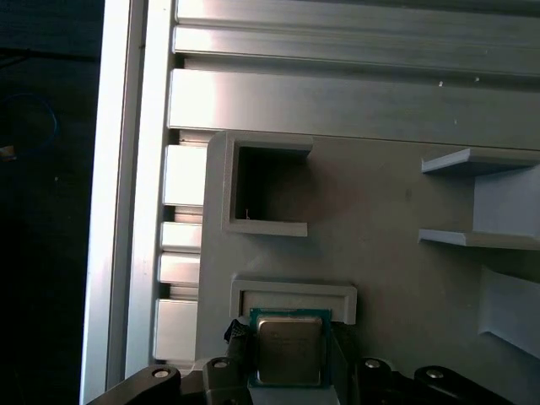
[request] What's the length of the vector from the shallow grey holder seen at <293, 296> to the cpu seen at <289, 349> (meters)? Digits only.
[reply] 0.023
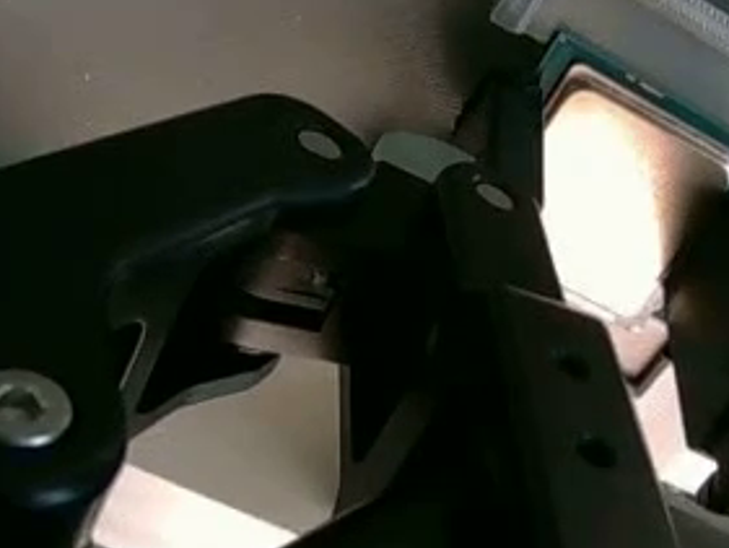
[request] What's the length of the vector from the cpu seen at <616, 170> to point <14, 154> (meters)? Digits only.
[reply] 0.097
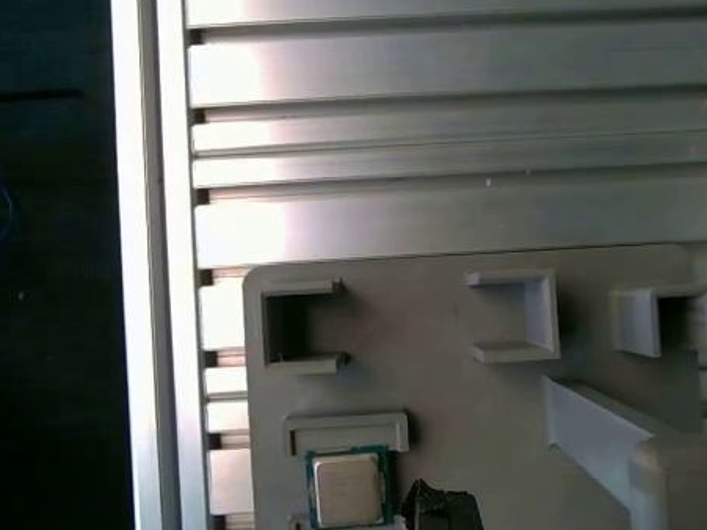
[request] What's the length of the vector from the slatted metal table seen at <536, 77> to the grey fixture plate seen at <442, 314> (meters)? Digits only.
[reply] 0.127
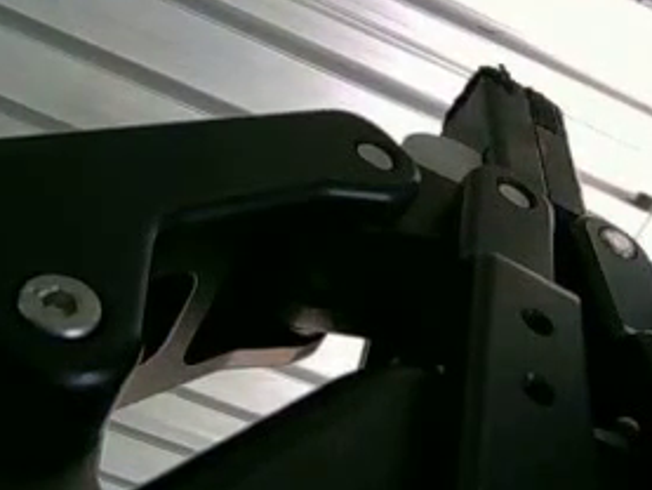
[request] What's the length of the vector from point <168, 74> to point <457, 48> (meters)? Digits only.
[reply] 0.117
